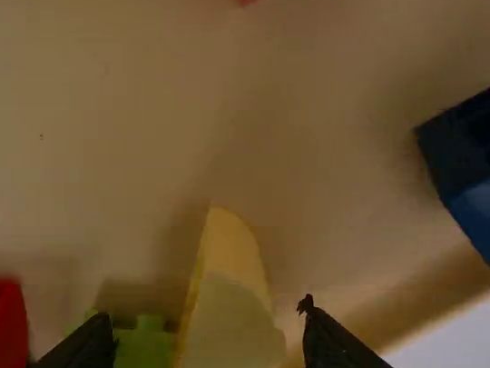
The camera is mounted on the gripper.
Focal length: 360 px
**Question:** Would a hand coming straight in from the right edge of the frame pass the dark blue block at (463,161)'s horizontal position before reaching the pale yellow sloped block at (227,343)'s?
**Answer:** yes

**Question:** Drag the dark blue block at (463,161) horizontally toward the nearest side edge of the frame. Which of its sides is at the front, right or left?
**Answer:** right

**Question:** If the screen darkens row by row starting at the top, which of the dark blue block at (463,161) or the pale yellow sloped block at (227,343) goes dark first?
**Answer:** the dark blue block

**Question:** If the picture were mirrored top-to-bottom, would the pale yellow sloped block at (227,343) then sit nearer the bottom edge than the dark blue block at (463,161)?
**Answer:** no

